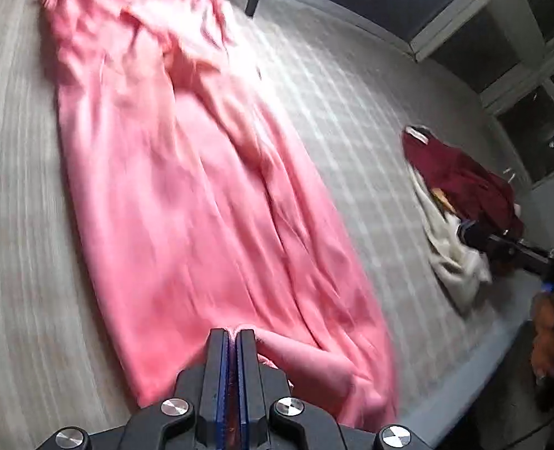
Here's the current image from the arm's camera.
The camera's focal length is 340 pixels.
Pixel <401, 238> appears at a camera distance of 34.4 centimetres.
Pixel <188, 257> appears at a camera distance of 20.7 centimetres.
Pixel <504, 294> appears at a camera distance of 47.3 centimetres.
